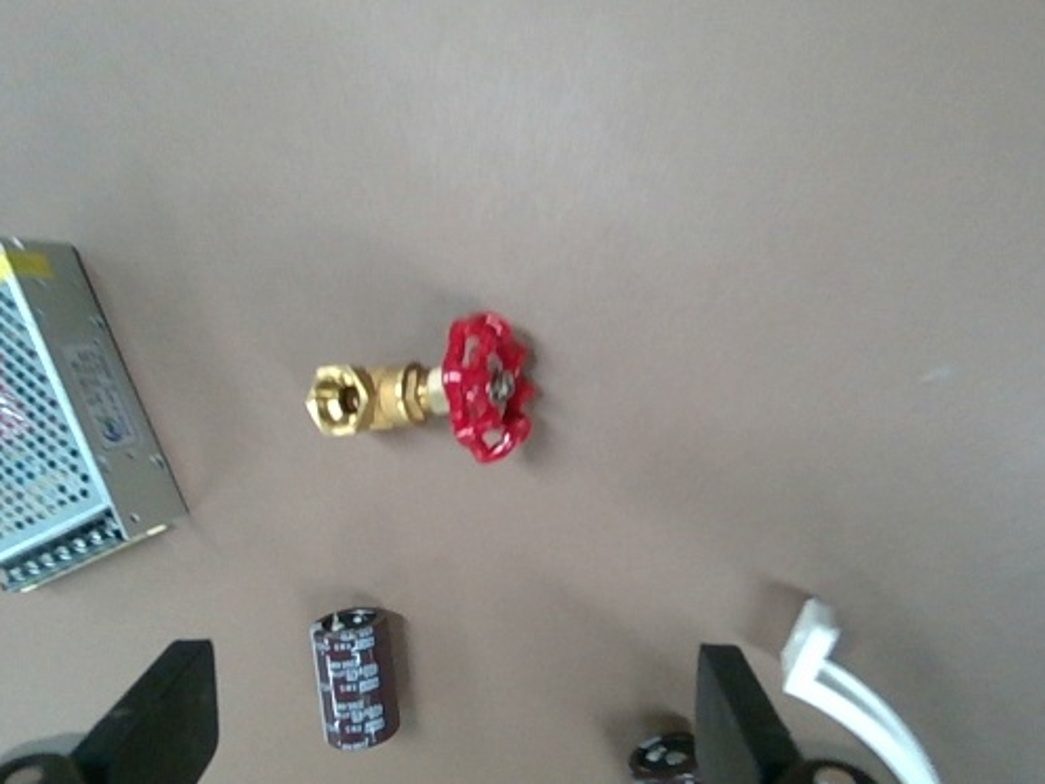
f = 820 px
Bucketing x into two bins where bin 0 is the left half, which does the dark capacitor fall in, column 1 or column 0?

column 0

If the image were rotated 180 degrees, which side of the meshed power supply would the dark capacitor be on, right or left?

left

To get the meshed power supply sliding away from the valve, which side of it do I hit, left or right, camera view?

right

